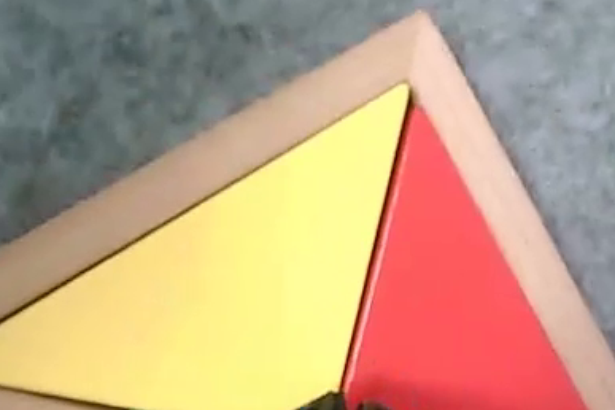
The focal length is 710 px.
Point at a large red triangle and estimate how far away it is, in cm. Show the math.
Location: (469, 385)
Edge pixels: (367, 401), (532, 310)
Span in the image = sqrt((532 - 367)**2 + (401 - 310)**2) = 188 px
Real span ~ 3.7 cm
Depth = focal length * real span / span in the image = 710 * 3.7 / 188 = 14.0 cm
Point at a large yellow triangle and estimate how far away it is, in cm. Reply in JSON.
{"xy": [216, 307], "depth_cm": 13.1}
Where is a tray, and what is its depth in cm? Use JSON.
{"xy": [517, 242], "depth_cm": 14.1}
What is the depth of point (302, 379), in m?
0.14
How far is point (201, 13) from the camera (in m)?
0.13
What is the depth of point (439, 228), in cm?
13.7
